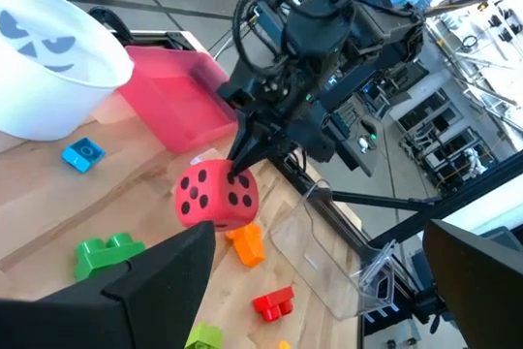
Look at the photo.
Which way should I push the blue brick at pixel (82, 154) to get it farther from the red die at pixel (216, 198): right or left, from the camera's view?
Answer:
left
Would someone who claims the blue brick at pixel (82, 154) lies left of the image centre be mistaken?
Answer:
no
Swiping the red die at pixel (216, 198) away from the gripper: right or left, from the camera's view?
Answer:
left
